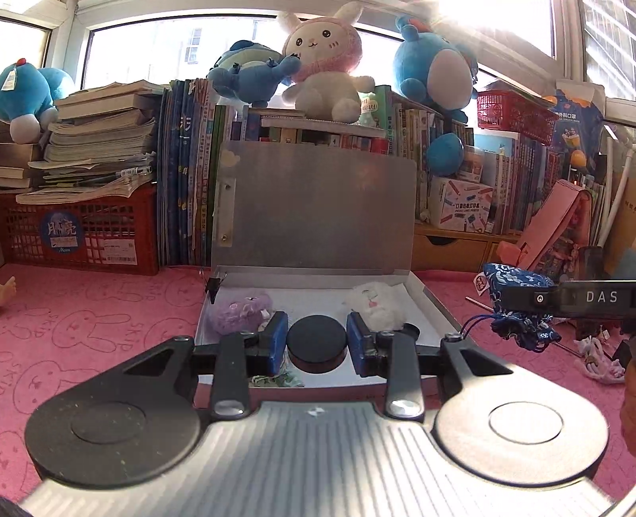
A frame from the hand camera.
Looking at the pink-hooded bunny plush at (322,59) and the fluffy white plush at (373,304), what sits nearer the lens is the fluffy white plush.
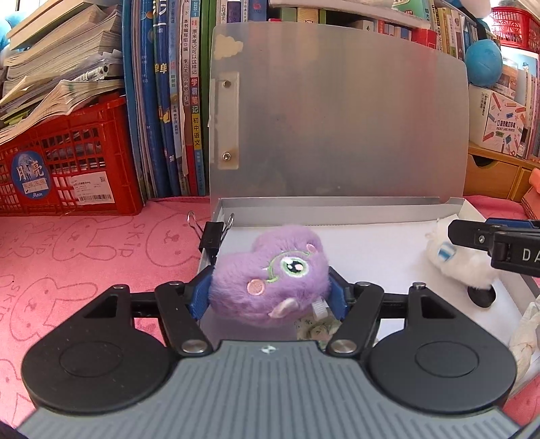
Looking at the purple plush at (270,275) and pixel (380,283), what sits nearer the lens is the purple plush at (270,275).
